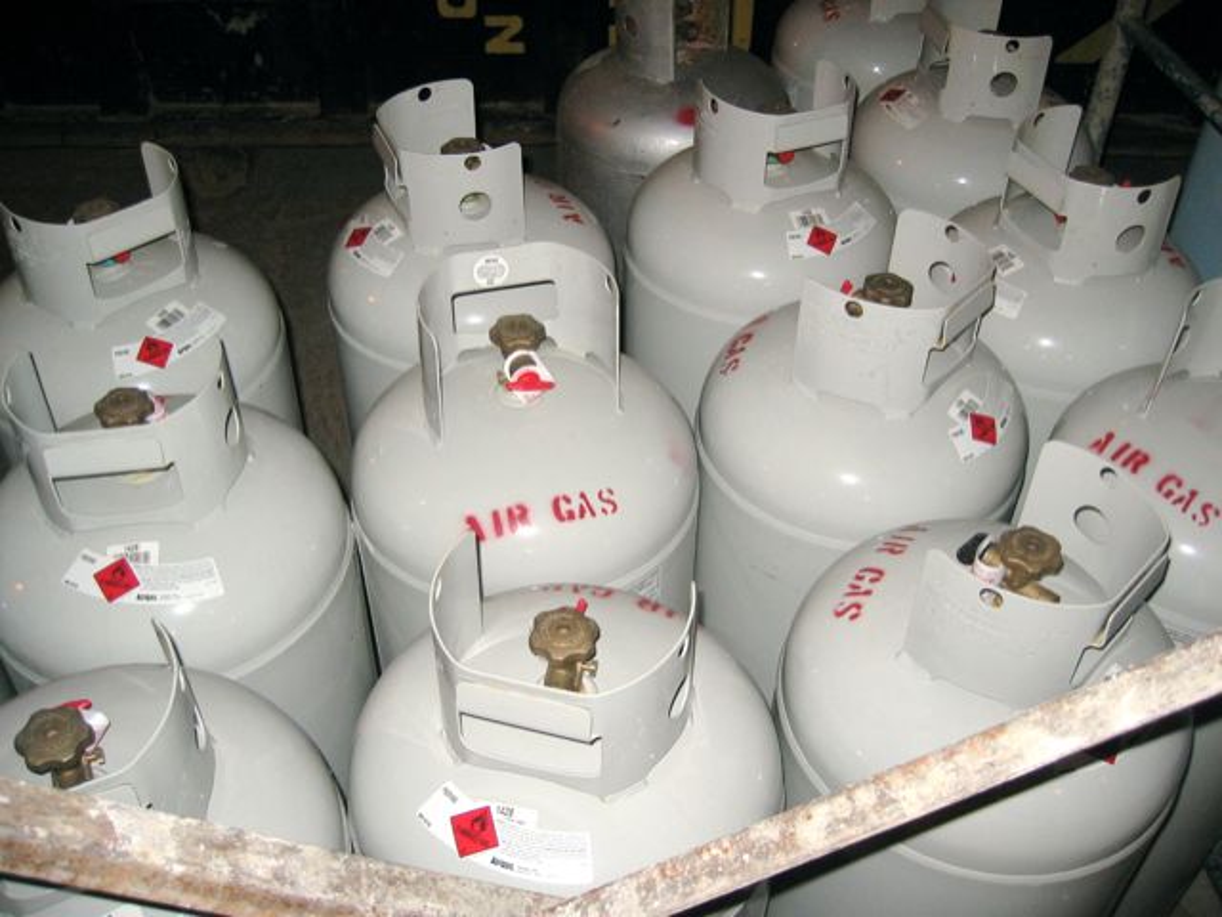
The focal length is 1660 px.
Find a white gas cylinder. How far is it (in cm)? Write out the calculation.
Position in the image: (850, 432)
Edge pixels: (705, 623), (988, 256)
Size in the image = sqrt((988 - 705)**2 + (623 - 256)**2) = 463 px
Actual size ~ 47.9 cm
Depth = focal length * actual size / size in the image = 1660 * 47.9 / 463 = 171.7 cm
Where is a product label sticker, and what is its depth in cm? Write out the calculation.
Position in the image: (506, 837)
Edge pixels: (421, 807), (592, 870)
Size in the image = sqrt((592 - 421)**2 + (870 - 807)**2) = 182 px
Actual size ~ 15.1 cm
Depth = focal length * actual size / size in the image = 1660 * 15.1 / 182 = 137.7 cm
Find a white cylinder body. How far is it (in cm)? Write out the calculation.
Position in the image: (554, 805)
Edge pixels: (356, 767), (776, 747)
Size in the image = sqrt((776 - 356)**2 + (767 - 747)**2) = 420 px
Actual size ~ 35.9 cm
Depth = focal length * actual size / size in the image = 1660 * 35.9 / 420 = 141.9 cm
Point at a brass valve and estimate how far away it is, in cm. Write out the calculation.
Position in the image: (566, 646)
Edge pixels: (558, 608), (573, 690)
Size in the image = sqrt((573 - 558)**2 + (690 - 608)**2) = 83 px
Actual size ~ 6.9 cm
Depth = focal length * actual size / size in the image = 1660 * 6.9 / 83 = 138.0 cm
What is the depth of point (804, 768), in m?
1.554
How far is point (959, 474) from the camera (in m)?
1.689
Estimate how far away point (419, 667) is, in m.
1.489
